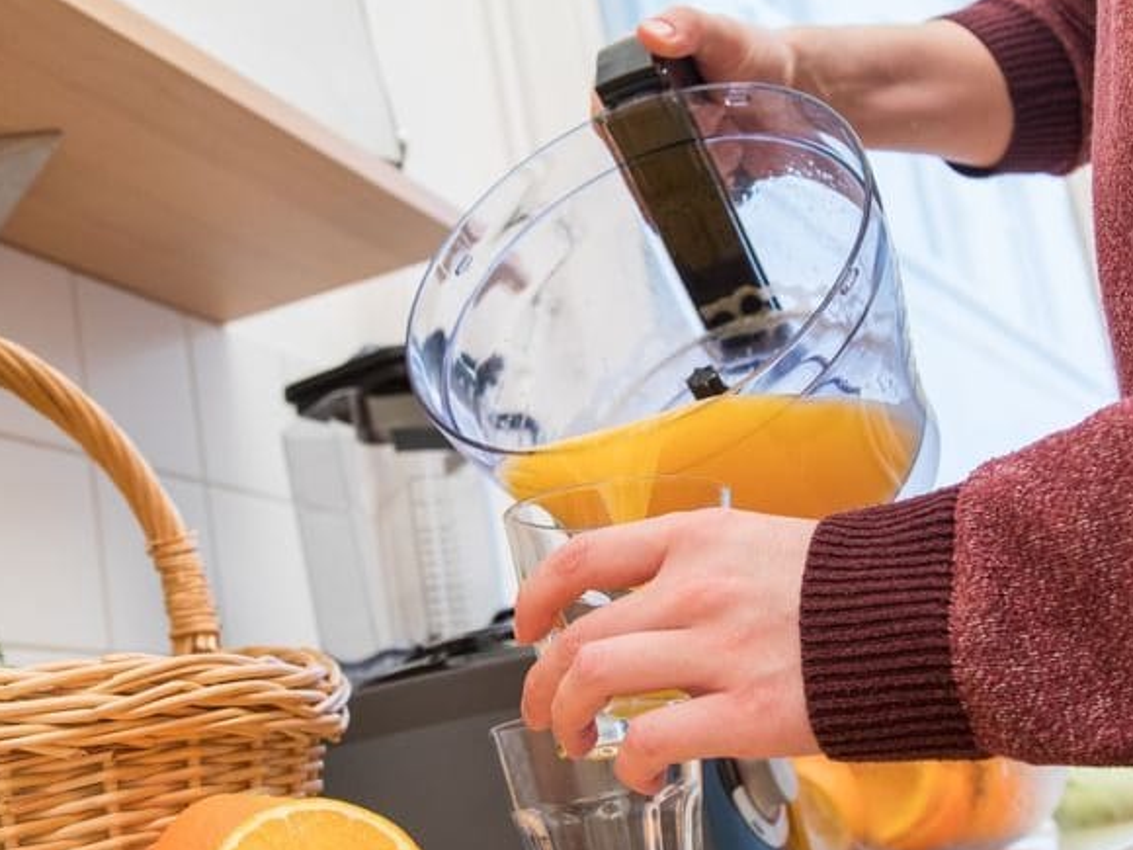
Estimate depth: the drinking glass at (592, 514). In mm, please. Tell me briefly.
Roughly 899 mm.
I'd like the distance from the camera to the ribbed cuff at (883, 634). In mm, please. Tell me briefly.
Somewhere near 761 mm.
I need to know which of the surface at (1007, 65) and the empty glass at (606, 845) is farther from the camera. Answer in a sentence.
The more distant is the surface at (1007, 65).
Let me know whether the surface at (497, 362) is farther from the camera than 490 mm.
yes
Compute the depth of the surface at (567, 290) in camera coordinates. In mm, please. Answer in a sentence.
That's 1076 mm.
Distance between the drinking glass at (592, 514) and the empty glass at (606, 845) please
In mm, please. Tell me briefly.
Roughly 176 mm in a straight line.
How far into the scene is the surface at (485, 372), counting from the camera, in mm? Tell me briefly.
1026 mm.
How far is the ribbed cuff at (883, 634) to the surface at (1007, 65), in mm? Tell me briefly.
Roughly 493 mm.
